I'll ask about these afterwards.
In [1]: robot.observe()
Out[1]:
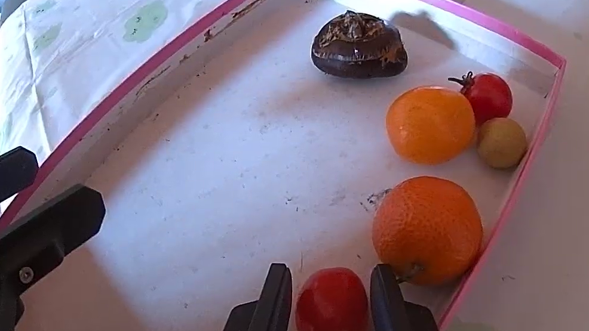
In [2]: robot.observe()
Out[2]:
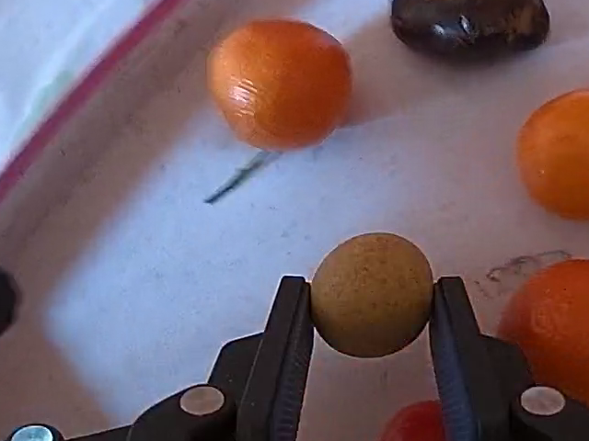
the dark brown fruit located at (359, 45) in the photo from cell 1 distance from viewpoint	174 mm
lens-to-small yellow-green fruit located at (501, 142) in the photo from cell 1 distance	147 mm
